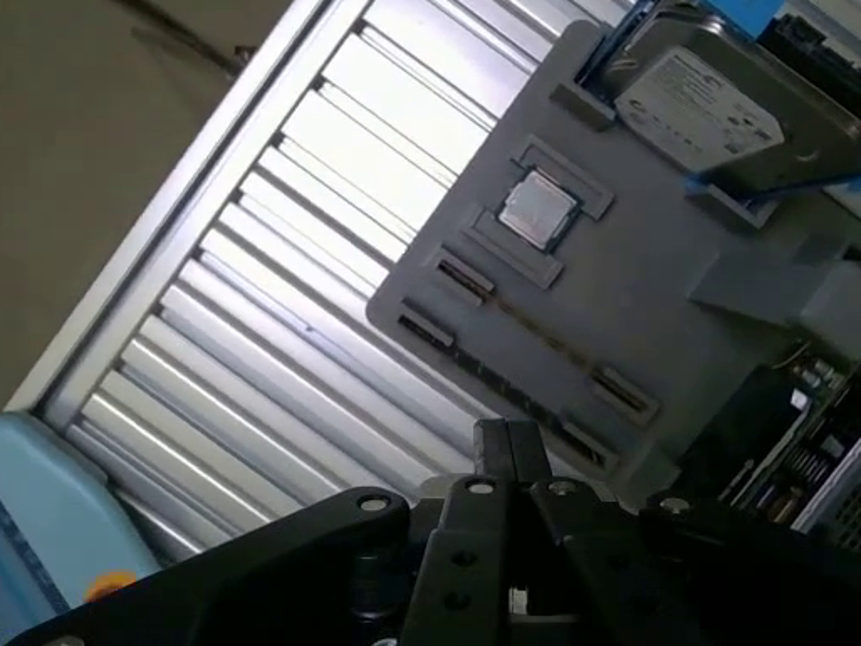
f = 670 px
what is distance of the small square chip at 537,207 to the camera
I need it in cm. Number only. 35.7
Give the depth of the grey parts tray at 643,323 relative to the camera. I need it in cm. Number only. 37.1
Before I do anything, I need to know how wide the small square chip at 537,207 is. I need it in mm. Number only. 36
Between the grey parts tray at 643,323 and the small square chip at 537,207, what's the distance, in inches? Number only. 3.5
